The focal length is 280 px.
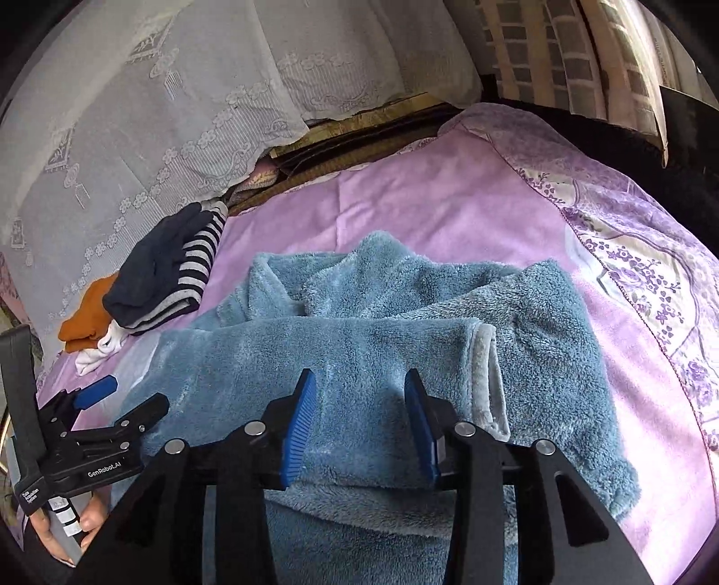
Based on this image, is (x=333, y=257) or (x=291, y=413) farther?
(x=333, y=257)

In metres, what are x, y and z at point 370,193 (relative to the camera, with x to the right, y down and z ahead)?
(0.012, -0.152, 0.352)

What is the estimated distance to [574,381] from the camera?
0.092 m

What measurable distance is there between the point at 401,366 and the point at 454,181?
279 mm

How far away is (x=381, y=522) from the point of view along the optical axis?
3.45 inches

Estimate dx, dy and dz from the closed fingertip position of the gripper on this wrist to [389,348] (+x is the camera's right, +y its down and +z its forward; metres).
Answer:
(0.013, -0.015, 0.009)

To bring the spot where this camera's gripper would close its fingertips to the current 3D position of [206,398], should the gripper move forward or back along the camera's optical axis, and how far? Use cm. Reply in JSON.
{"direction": "forward", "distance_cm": 3.0}

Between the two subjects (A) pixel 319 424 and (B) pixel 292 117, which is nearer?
(A) pixel 319 424

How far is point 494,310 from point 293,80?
0.601 m

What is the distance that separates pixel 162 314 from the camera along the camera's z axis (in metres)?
0.344

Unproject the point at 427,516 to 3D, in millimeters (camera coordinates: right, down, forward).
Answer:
(26, 82, 83)

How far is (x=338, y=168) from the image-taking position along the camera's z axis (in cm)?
56.9

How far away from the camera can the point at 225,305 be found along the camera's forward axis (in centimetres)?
24.1

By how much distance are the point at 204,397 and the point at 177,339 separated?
0.270 feet

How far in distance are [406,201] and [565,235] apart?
7.44 inches

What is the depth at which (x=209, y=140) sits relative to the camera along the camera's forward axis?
477 mm

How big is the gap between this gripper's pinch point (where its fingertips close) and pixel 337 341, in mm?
31

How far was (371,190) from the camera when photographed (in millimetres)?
355

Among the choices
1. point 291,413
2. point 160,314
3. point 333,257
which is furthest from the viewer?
point 160,314

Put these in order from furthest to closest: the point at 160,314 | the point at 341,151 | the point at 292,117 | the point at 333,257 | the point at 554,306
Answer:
1. the point at 341,151
2. the point at 292,117
3. the point at 160,314
4. the point at 333,257
5. the point at 554,306

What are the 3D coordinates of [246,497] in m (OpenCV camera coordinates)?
(-0.027, 0.045, 0.050)

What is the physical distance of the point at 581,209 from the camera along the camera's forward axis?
198 millimetres

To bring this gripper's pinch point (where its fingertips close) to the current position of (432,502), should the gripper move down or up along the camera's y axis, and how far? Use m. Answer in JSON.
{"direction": "down", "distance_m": 0.041}

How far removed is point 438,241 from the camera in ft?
0.818

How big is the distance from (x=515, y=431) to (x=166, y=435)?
20.9cm

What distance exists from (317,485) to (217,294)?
0.997 ft
